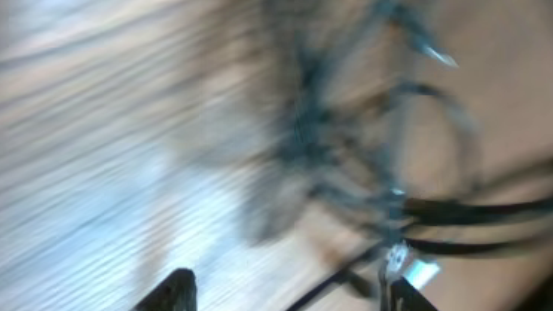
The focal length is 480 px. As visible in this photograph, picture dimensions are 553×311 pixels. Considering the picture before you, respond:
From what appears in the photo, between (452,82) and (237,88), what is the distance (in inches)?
5.70

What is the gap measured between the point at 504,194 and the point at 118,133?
11.46 inches

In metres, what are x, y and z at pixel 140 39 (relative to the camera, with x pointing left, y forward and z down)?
(0.053, 0.188, -0.045)

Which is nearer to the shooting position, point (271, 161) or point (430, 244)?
point (271, 161)

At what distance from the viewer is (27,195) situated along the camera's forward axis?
7.41 inches

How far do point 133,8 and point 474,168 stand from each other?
0.251 meters

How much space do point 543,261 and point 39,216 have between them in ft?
1.368

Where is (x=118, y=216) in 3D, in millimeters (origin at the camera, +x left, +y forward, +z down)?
(67, 210, 26)

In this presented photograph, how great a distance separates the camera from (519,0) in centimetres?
29.5

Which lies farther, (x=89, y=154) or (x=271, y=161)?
(x=271, y=161)

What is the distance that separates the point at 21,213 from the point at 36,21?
7.3 centimetres

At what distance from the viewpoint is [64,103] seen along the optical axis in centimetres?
18.3

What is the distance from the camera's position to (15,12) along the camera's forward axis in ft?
0.539

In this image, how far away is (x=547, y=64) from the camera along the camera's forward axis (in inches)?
13.15

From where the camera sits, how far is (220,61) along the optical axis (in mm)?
208

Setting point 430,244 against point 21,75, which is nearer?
point 21,75

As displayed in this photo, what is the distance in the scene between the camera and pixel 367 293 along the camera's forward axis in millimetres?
316

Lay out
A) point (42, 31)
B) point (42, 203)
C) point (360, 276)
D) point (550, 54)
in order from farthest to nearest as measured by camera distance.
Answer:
point (550, 54), point (360, 276), point (42, 203), point (42, 31)

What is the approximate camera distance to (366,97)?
0.257 meters

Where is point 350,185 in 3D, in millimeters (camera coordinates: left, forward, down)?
(-42, 274, 16)

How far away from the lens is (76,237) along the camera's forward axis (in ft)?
0.669

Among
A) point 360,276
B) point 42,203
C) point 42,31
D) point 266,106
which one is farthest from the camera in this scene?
point 360,276

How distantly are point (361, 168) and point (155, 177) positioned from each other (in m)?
0.119
